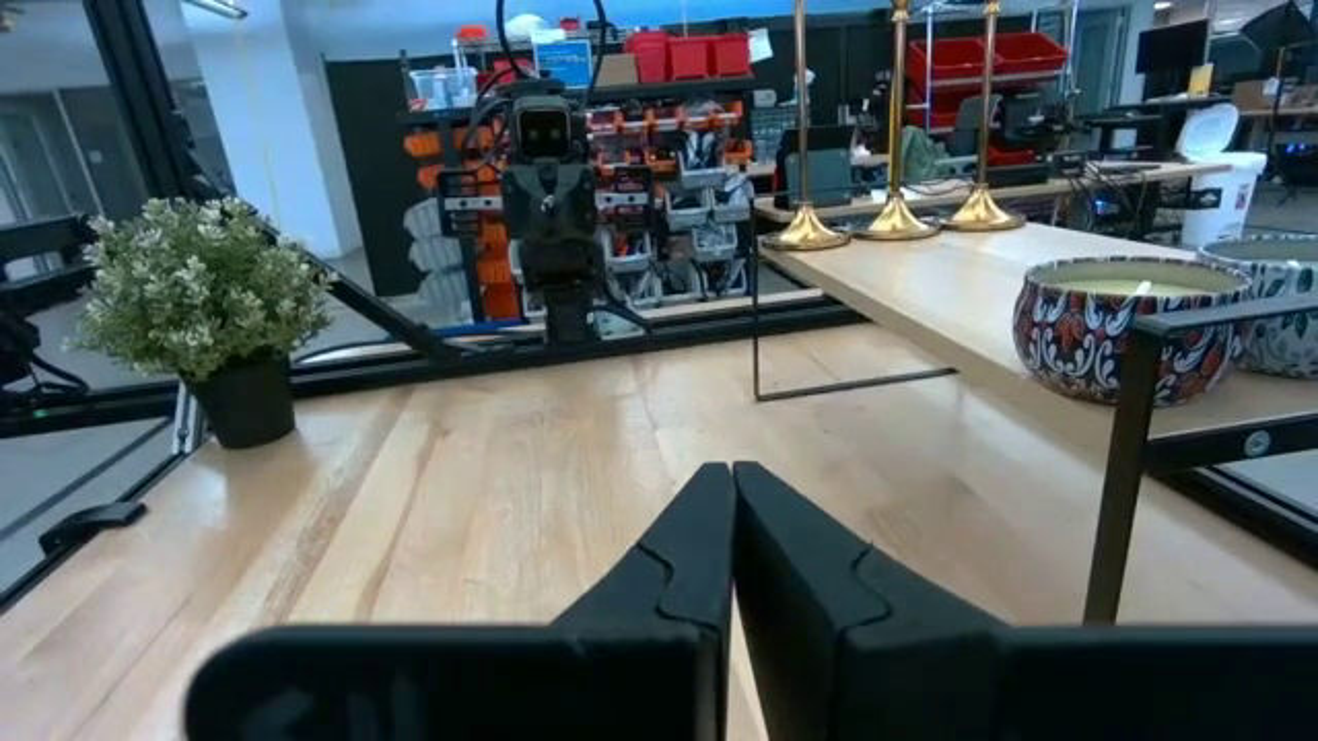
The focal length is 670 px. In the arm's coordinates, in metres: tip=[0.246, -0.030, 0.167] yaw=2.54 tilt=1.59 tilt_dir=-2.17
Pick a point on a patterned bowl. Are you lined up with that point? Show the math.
Patterned bowl: pixel (1082, 299)
Where the gripper would land, going straight down: below the picture
Gap right in the picture ≈ 0.114 m
Gap up in the picture ≈ 0.096 m
Picture right, in the arm's axes = (cos(yaw), sin(yaw)) = (cos(2.54), sin(2.54)) = (-0.824, 0.566)
Picture up, in the arm's axes = (-sin(yaw), cos(yaw)) = (-0.566, -0.824)
Move = gap right × picture right + gap up × picture up = 0.114 × (-0.824, 0.566) + 0.096 × (-0.566, -0.824) = (-0.148, -0.015) m
Target = tip + move = (0.246, -0.030) + (-0.148, -0.015) = (0.098, -0.045) m
Distance to move = √((-0.148)² + (-0.015)²) = 0.149 m
Lined up (within 0.02 m)? 0.149 ≥ 0.02, so no
